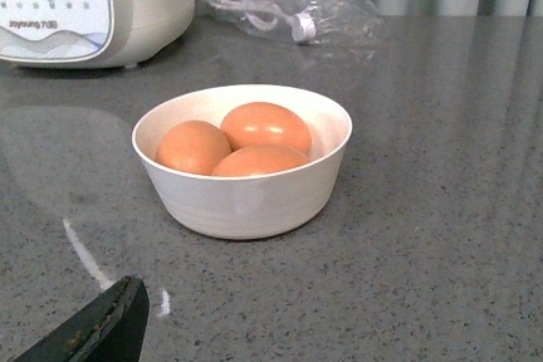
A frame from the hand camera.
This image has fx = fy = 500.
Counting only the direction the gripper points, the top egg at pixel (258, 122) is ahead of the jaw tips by 19.4 centimetres.
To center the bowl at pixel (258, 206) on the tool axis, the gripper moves 2.8 centimetres left and 6.0 centimetres down.
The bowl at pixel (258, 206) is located 13.9 centimetres from the end effector's fingertips.
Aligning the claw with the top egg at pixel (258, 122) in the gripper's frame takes 3.3 centimetres left and 4.9 centimetres down.
